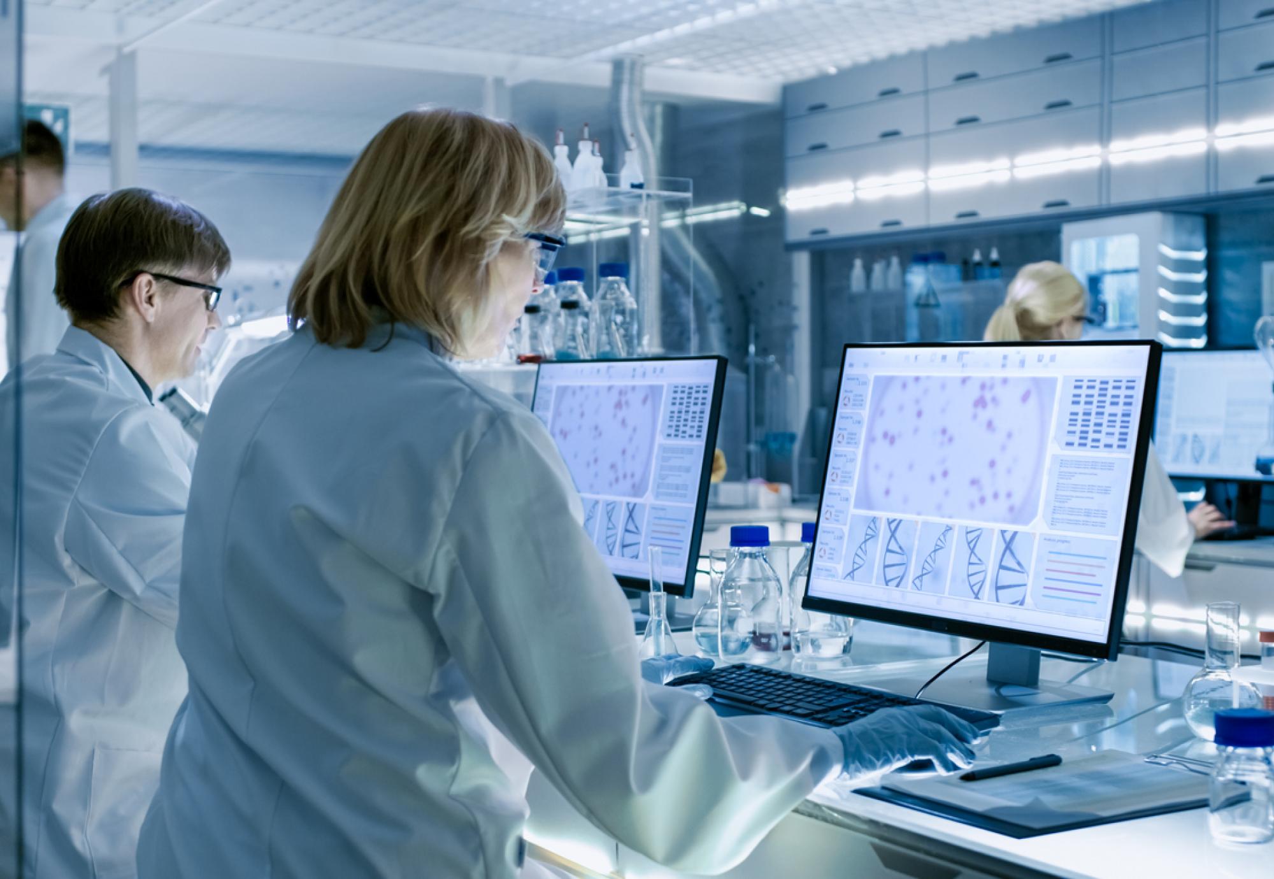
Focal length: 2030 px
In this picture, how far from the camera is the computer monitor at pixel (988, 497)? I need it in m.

about 2.62 m

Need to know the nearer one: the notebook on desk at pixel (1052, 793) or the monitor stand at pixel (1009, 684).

the notebook on desk

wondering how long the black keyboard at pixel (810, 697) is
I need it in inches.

about 17 in

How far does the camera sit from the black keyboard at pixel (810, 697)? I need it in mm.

about 2565 mm

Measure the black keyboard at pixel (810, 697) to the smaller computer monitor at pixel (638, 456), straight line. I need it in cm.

about 72 cm

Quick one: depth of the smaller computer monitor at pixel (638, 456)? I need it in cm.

about 318 cm

